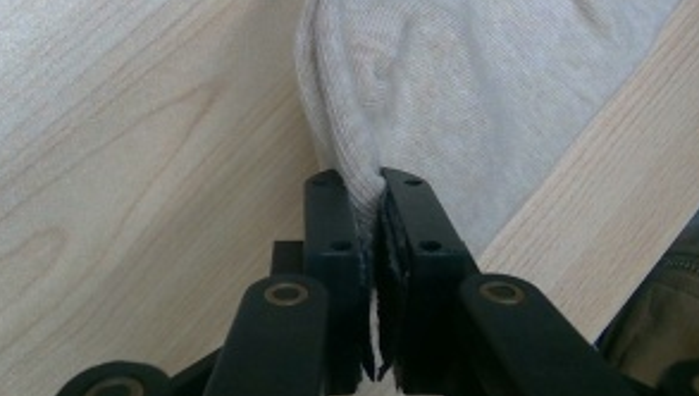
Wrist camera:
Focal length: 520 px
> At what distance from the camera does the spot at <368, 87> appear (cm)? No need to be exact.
12 centimeters
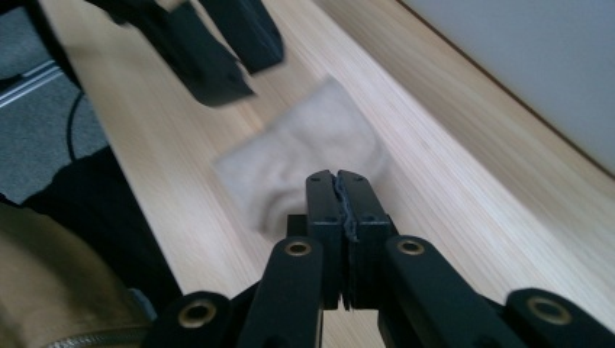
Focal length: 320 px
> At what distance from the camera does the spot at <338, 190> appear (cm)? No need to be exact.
8 centimeters
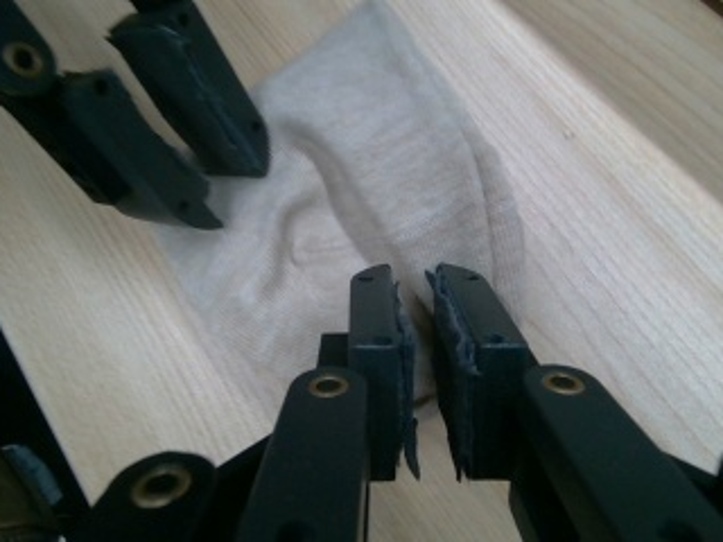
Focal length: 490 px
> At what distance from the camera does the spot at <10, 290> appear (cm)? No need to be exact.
14 centimeters
